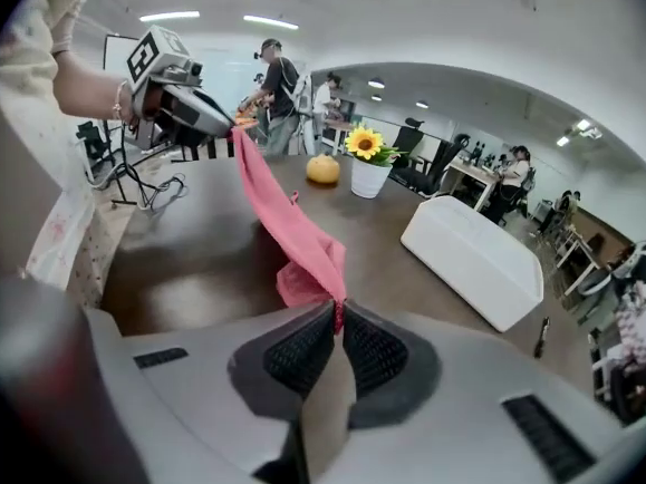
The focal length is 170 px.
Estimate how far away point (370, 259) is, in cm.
27.6
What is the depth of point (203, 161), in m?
0.471
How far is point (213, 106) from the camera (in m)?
0.179
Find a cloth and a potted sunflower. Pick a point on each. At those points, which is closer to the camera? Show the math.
Cloth: pixel (318, 268), depth ≈ 13.8 cm
Potted sunflower: pixel (373, 161), depth ≈ 40.2 cm
Compare the depths: 13.8 < 40.2
Closer to the camera: cloth
